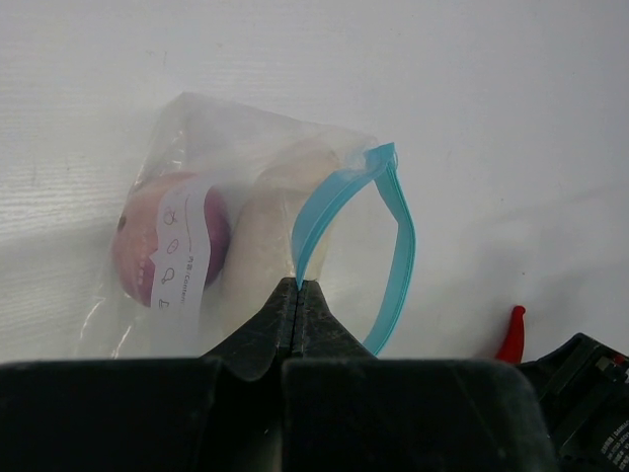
Farther one, the surface at (447, 95) or the surface at (190, 102)?
=> The surface at (447, 95)
How far is the surface at (190, 102) from the surface at (356, 354)? No need to be exact.
=> 10 in
Please compare the surface at (145, 123) and the surface at (392, 389) and say which is nearer to the camera.
=> The surface at (392, 389)
camera to the surface at (518, 173) distance pls
No need to be exact.
=> 16 in
Work out whether the surface at (551, 179) or the surface at (356, 354) is the more distant one.
=> The surface at (551, 179)
Estimate how far the surface at (518, 173) lies from the surface at (447, 95) in the physical scene. No need to be exact.
=> 5 in
